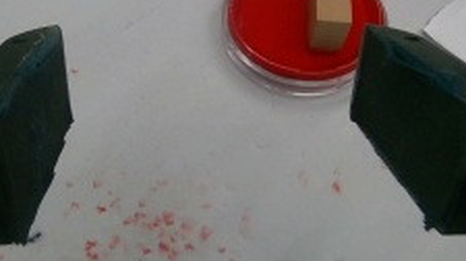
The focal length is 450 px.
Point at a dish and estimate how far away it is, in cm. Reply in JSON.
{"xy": [274, 21], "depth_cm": 22.0}
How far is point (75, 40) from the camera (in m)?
0.24
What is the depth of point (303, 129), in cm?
20.5
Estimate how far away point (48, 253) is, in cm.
18.3
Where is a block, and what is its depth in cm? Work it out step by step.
Pixel: (332, 5)
Edge pixels: (309, 6), (351, 6)
Apparent size = 351 - 309 = 42 px
Actual size: about 1.7 cm
Depth = focal length * actual size / apparent size = 450 * 1.7 / 42 = 18.2 cm
